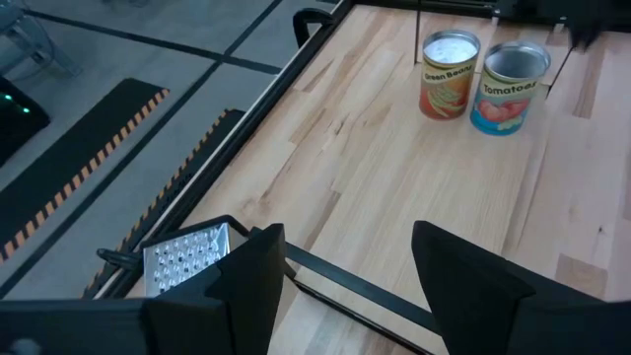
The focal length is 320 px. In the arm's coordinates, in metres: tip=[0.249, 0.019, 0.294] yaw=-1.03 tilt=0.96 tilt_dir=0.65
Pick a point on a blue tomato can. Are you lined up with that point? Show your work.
Blue tomato can: at (513, 73)
Where the gripper would land if lowered vertically: (372, 350)
Offset right in the picture ≈ 0.187 m
Offset up in the picture ≈ 0.256 m
Picture right, in the arm's axes = (cos(yaw), sin(yaw)) = (cos(-1.03), sin(-1.03)) = (0.515, -0.857)
Picture up, in the arm's axes = (-sin(yaw), cos(yaw)) = (0.857, 0.515)
Move = offset right × picture right + offset up × picture up = 0.187 × (0.515, -0.857) + 0.256 × (0.857, 0.515) = (0.316, -0.028) m
Goal = tip + move = (0.249, 0.019) + (0.316, -0.028) = (0.565, -0.009) m
Length of the move = √(0.316² + (-0.028)²) = 0.317 m
Lined up (within 0.02 m)? 0.317 ≥ 0.02, so no
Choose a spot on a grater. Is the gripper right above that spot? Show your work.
Grater: at (187, 257)
Where the gripper would land if lowered vertically: (372, 350)
Offset right in the picture ≈ -0.215 m
Offset up in the picture ≈ 0.097 m
Picture right, in the arm's axes = (cos(yaw), sin(yaw)) = (cos(-1.03), sin(-1.03)) = (0.515, -0.857)
Picture up, in the arm's axes = (-sin(yaw), cos(yaw)) = (0.857, 0.515)
Move = offset right × picture right + offset up × picture up = -0.215 × (0.515, -0.857) + 0.097 × (0.857, 0.515) = (-0.028, 0.234) m
Goal = tip + move = (0.249, 0.019) + (-0.028, 0.234) = (0.221, 0.253) m
Length of the move = √((-0.028)² + 0.234²) = 0.236 m
Lined up (within 0.02 m)? 0.236 ≥ 0.02, so no
